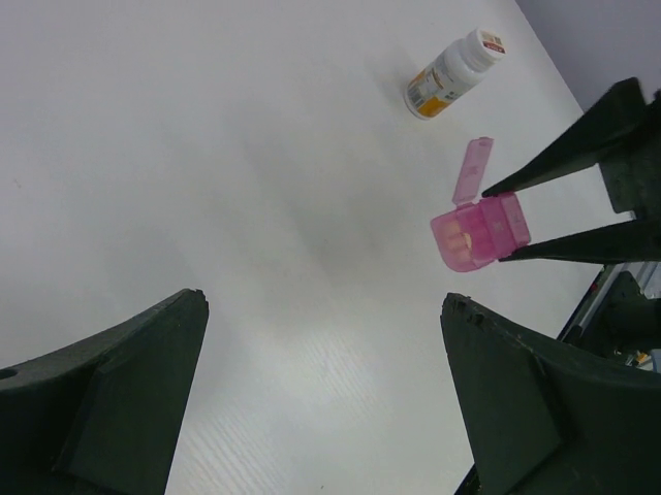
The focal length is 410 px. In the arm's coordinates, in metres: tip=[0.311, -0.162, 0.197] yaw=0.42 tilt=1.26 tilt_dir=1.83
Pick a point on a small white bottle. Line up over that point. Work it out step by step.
Small white bottle: at (460, 67)
Spot straight below the gripper: (217, 347)
Offset right in the picture ~ 0.198 m
Offset up in the picture ~ 0.277 m
Picture right, in the arm's axes = (cos(yaw), sin(yaw)) = (cos(0.42), sin(0.42)) = (0.913, 0.408)
Picture up, in the arm's axes = (-sin(yaw), cos(yaw)) = (-0.408, 0.913)
Move = offset right * picture right + offset up * picture up = 0.198 * (0.913, 0.408) + 0.277 * (-0.408, 0.913) = (0.068, 0.334) m
Target = tip + move = (0.311, -0.162) + (0.068, 0.334) = (0.379, 0.172) m
Length of the move = sqrt(0.068**2 + 0.334**2) = 0.341 m
Lined up already (within 0.02 m)? 0.341 >= 0.02, so no
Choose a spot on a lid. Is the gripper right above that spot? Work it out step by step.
Lid: at (478, 150)
Spot straight below the gripper: (217, 347)
Offset right in the picture ~ 0.102 m
Offset up in the picture ~ 0.099 m
Picture right, in the arm's axes = (cos(yaw), sin(yaw)) = (cos(0.42), sin(0.42)) = (0.913, 0.408)
Picture up, in the arm's axes = (-sin(yaw), cos(yaw)) = (-0.408, 0.913)
Move = offset right * picture right + offset up * picture up = 0.102 * (0.913, 0.408) + 0.099 * (-0.408, 0.913) = (0.053, 0.132) m
Target = tip + move = (0.311, -0.162) + (0.053, 0.132) = (0.364, -0.030) m
Length of the move = sqrt(0.053**2 + 0.132**2) = 0.142 m
Lined up (within 0.02 m)? 0.142 >= 0.02, so no
